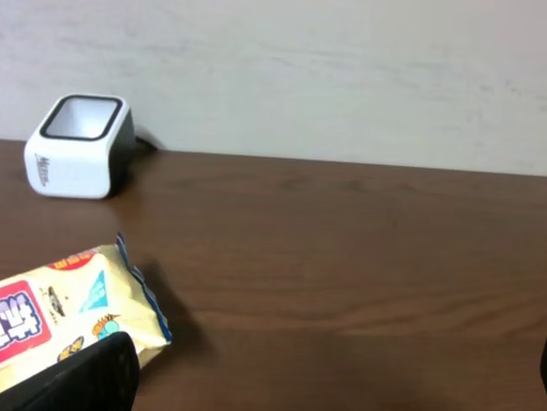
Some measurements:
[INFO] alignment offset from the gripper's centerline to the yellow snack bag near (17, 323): 18.1 centimetres left, 7.8 centimetres down.
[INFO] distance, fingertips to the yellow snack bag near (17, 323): 22.6 centimetres.
